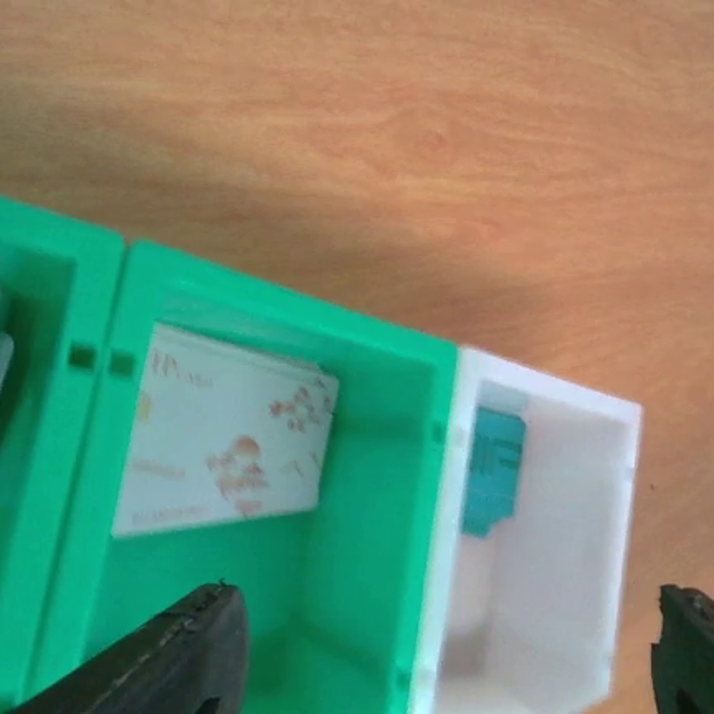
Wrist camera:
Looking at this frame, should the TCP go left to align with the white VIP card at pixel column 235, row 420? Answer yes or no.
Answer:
Yes.
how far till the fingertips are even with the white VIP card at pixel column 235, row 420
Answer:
Around 6.1 inches.
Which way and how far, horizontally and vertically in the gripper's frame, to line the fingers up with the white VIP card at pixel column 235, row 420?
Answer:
Left: 3.4 inches / down: 2.0 inches.
